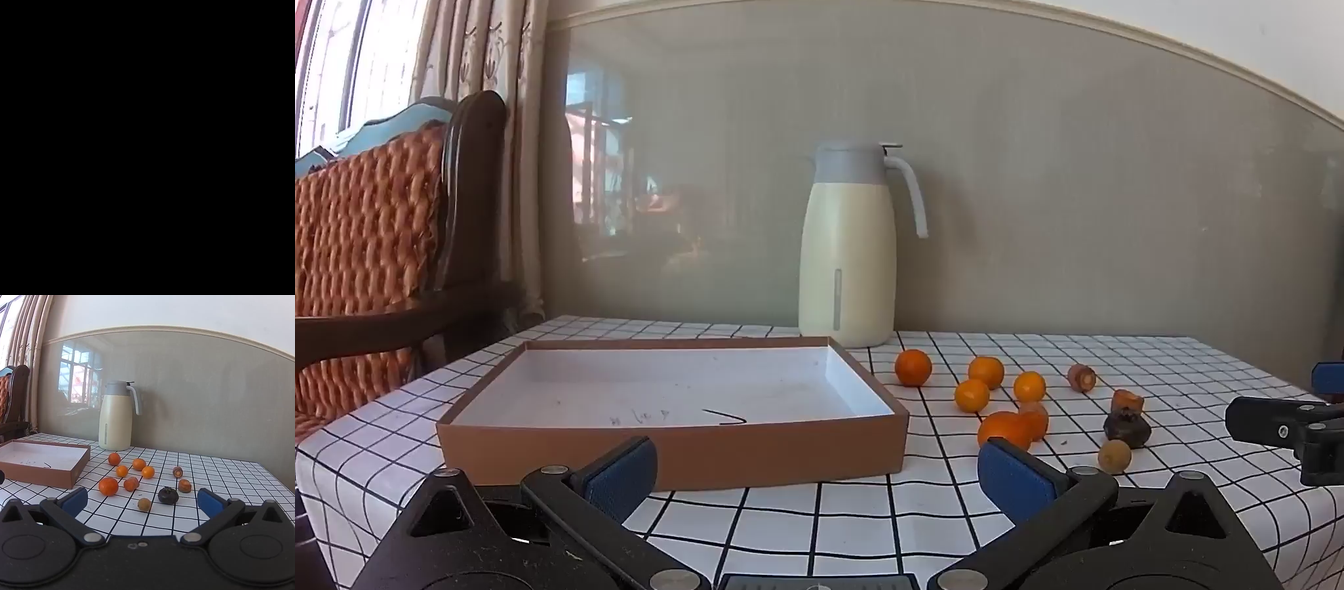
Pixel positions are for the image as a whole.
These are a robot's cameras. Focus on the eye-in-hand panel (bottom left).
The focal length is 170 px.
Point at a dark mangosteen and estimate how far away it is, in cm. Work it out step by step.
Location: (168, 495)
Endpoints: (158, 492), (178, 499)
Span in the image = sqrt((178 - 158)^2 + (499 - 492)^2) = 21 px
Real span ≈ 4.4 cm
Depth = focal length * real span / span in the image = 170 * 4.4 / 21 = 35.6 cm
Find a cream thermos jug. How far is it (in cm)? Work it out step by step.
Location: (116, 417)
Endpoints: (100, 413), (132, 417)
Span in the image = sqrt((132 - 100)^2 + (417 - 413)^2) = 32 px
Real span ≈ 12.9 cm
Depth = focal length * real span / span in the image = 170 * 12.9 / 32 = 68.5 cm
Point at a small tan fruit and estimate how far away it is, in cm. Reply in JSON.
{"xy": [144, 504], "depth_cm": 30.3}
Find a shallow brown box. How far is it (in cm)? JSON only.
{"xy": [34, 473], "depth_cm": 34.0}
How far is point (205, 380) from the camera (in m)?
0.658
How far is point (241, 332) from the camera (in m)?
0.566
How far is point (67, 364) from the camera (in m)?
0.774
